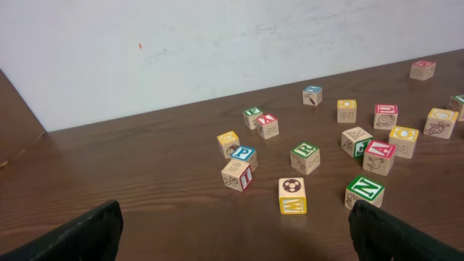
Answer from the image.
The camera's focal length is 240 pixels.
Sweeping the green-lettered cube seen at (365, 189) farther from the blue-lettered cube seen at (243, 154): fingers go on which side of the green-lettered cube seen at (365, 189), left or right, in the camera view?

Left.

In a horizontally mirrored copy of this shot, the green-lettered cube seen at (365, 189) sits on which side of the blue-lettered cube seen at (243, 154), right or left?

Left.

